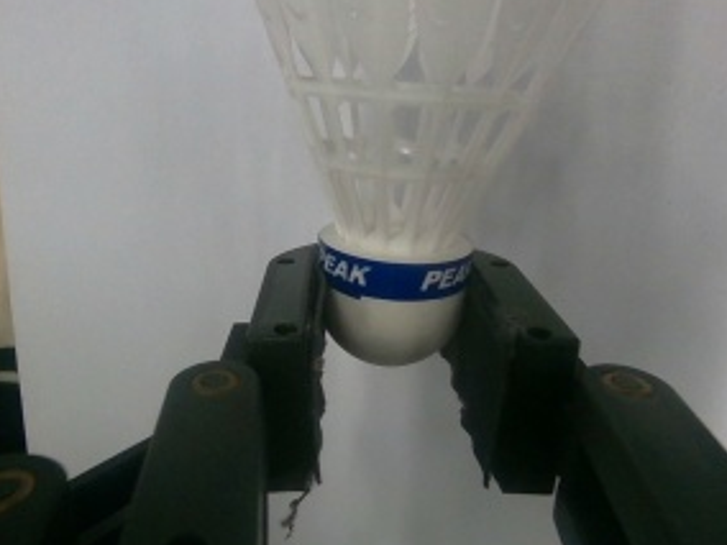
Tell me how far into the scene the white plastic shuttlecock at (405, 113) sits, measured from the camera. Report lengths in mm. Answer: 64
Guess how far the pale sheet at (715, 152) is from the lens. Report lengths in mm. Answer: 161
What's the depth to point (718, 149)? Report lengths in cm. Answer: 16.1
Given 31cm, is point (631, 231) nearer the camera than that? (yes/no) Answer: yes
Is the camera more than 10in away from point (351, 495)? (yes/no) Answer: no
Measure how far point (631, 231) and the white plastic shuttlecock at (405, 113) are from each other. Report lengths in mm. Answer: 124
